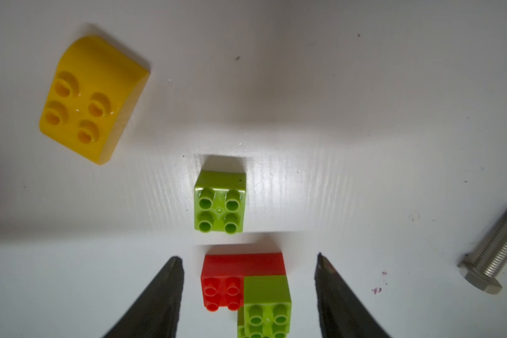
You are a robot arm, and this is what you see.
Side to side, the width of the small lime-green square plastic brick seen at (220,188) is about 3.1 centimeters.
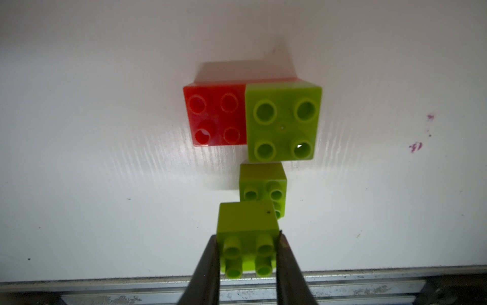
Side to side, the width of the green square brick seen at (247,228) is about 3.1 centimeters.
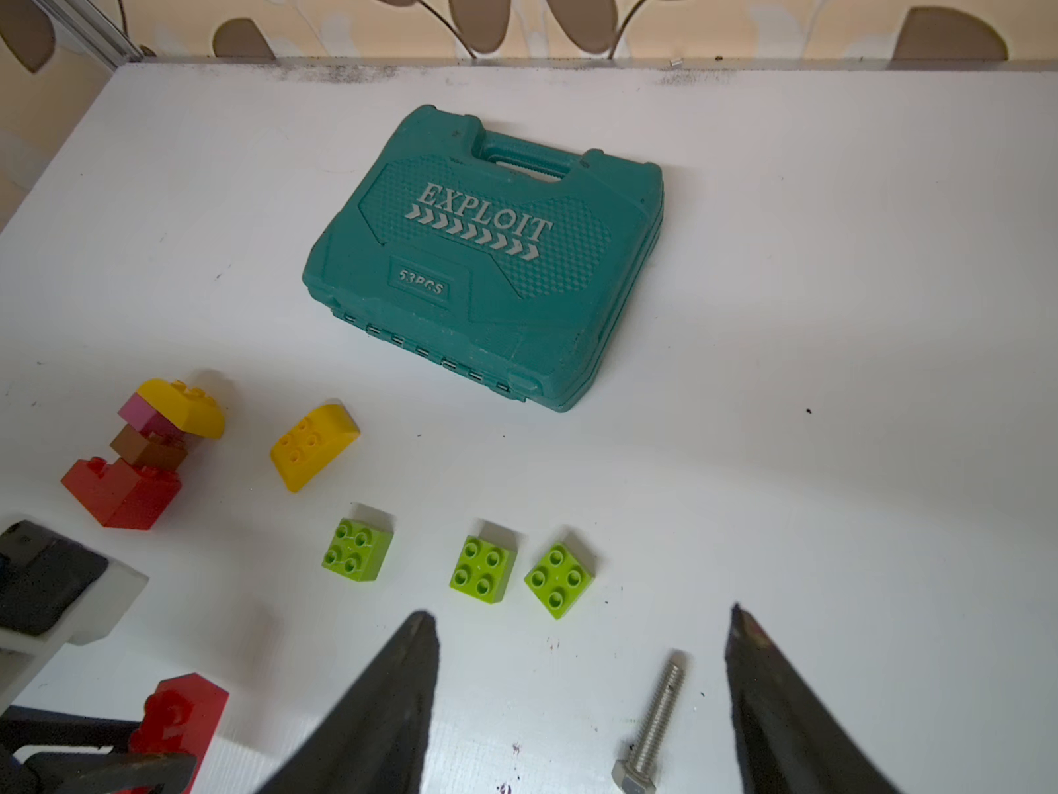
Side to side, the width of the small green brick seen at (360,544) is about 3.8 centimeters.
